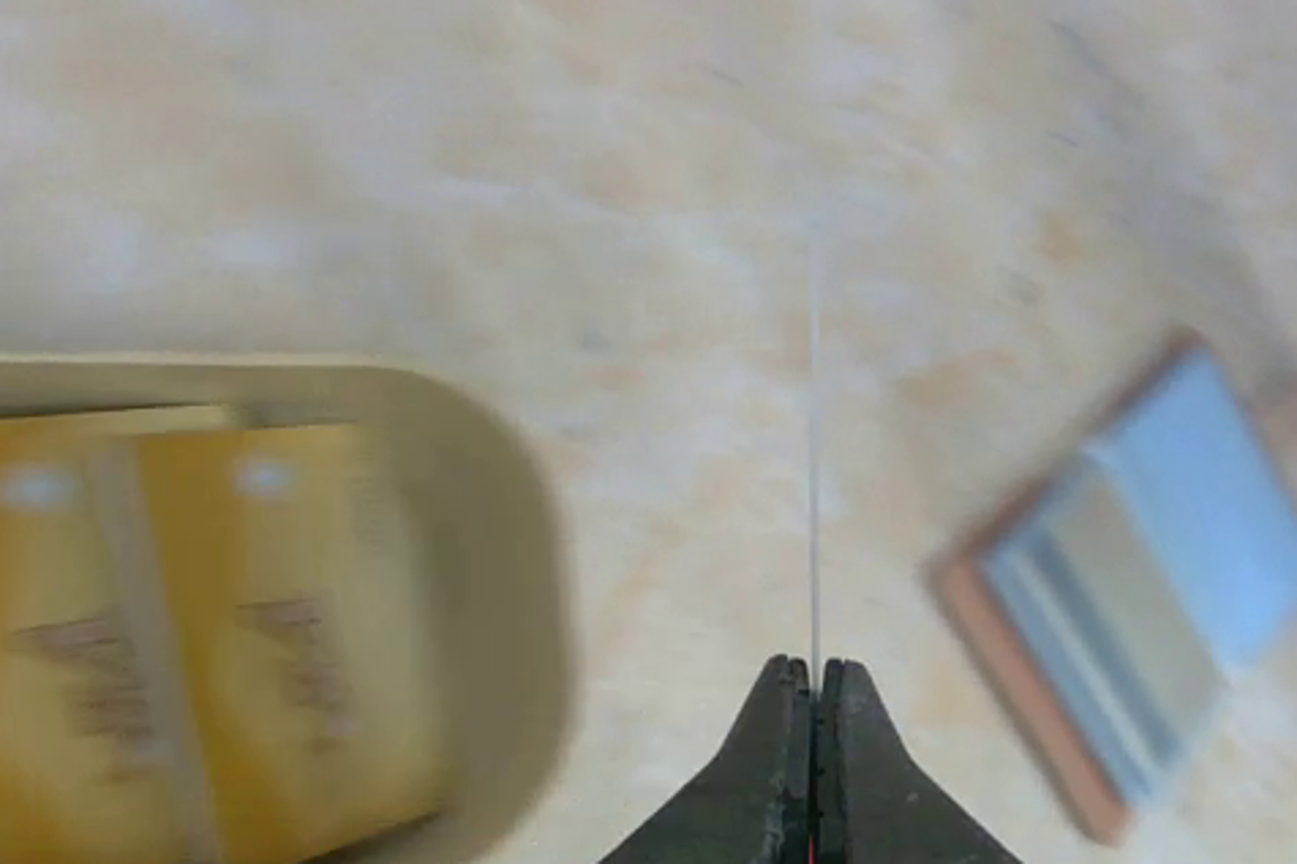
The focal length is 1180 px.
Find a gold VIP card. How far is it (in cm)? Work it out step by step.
Location: (265, 524)
Opposite edges: (240, 432), (342, 842)
Size in pixels = sqrt((342 - 240)^2 + (842 - 432)^2) = 422 px
Real size: about 8.5 cm
Depth = focal length * real size / size in pixels = 1180 * 8.5 / 422 = 23.8 cm
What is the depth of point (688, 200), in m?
0.320
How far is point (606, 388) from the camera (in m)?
0.299
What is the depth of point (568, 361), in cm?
29.4
